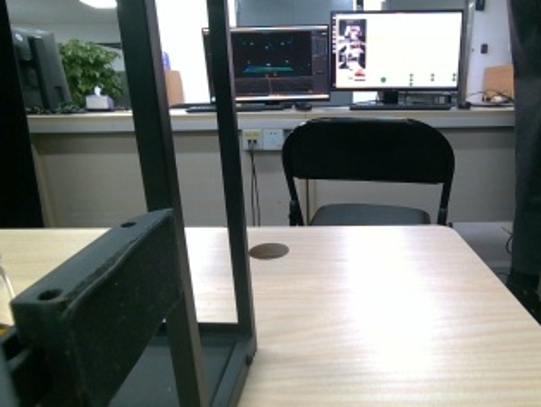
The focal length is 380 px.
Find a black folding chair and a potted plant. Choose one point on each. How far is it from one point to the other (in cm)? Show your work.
Black folding chair: at (367, 169), depth ≈ 96.7 cm
Potted plant: at (90, 66), depth ≈ 356.3 cm
Gap in the image plane ≈ 262.9 cm
Depth gap = 356.3 - 96.7 = 259.6 cm
Distance = √(gap in the image plane² + depth gap²) = √(262.9² + 259.6²) = 369.5 cm
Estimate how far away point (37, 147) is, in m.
1.568
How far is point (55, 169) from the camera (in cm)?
159.2
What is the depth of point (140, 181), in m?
1.608
